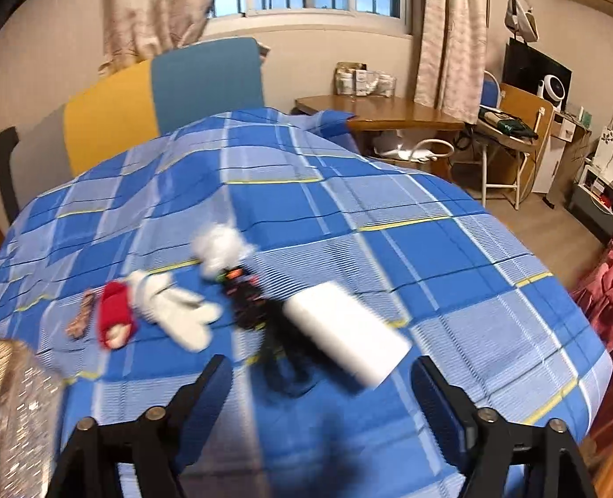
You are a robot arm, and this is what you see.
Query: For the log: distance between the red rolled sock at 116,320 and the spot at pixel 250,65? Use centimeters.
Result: Roughly 90.4 cm in a straight line.
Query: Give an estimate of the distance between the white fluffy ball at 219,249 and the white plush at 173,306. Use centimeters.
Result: About 8.7 cm apart.
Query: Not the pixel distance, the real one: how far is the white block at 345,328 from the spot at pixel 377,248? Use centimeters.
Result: My estimate is 17.4 cm.
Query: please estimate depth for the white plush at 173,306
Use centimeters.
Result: Its depth is about 25.8 cm.
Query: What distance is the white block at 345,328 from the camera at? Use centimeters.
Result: The white block at 345,328 sits about 19.6 cm away.
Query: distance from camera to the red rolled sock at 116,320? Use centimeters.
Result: About 24.3 cm.
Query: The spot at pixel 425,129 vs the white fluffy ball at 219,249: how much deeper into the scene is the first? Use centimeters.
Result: I'd say 50.7 cm.
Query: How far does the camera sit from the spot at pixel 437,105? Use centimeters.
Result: Looks like 114.9 cm.
